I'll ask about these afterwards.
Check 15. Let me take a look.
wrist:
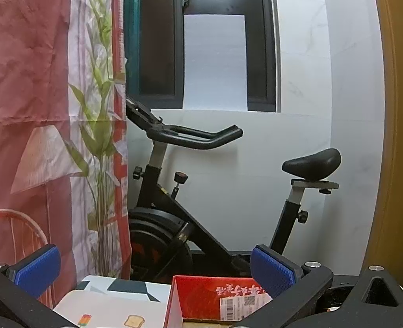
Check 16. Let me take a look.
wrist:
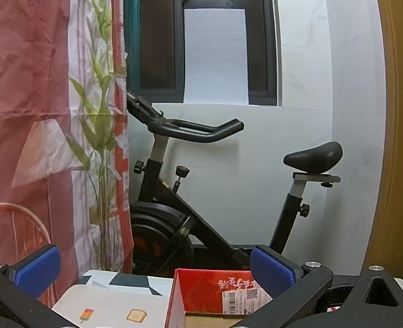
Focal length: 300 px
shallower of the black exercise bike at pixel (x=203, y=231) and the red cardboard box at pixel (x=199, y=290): the red cardboard box
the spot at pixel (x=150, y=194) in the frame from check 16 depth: 118.6 cm
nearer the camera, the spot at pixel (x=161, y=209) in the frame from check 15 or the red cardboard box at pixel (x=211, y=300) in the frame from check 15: the red cardboard box at pixel (x=211, y=300) in the frame from check 15
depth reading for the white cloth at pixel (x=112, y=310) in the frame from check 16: 60.7 cm
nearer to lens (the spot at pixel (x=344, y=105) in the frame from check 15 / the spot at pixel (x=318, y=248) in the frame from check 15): the spot at pixel (x=344, y=105) in the frame from check 15
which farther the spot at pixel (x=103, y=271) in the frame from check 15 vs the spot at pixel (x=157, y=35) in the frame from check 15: the spot at pixel (x=157, y=35) in the frame from check 15
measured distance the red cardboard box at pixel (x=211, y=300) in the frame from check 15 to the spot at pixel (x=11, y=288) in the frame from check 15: 59.2 cm
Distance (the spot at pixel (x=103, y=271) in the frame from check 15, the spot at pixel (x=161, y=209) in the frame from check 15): 38.5 cm
